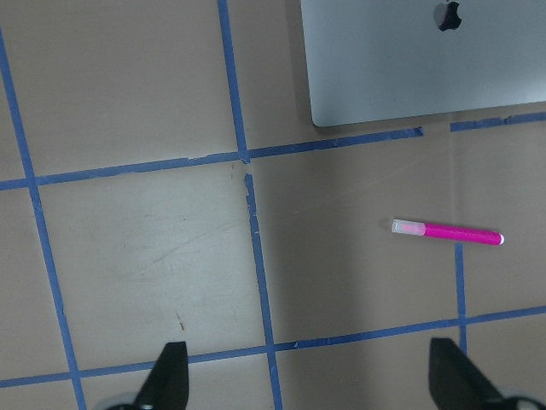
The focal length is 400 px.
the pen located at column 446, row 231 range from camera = 18.2in.
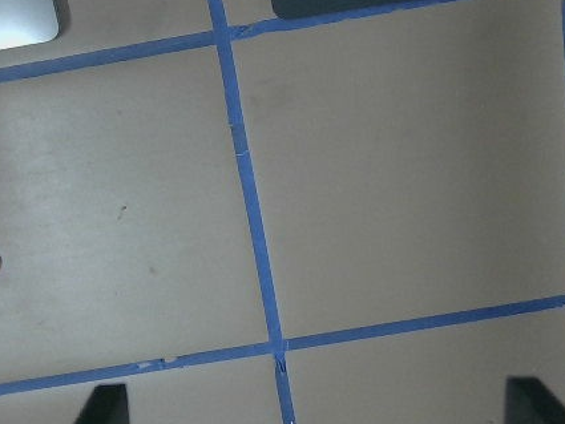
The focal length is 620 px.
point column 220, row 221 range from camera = 18.1in.
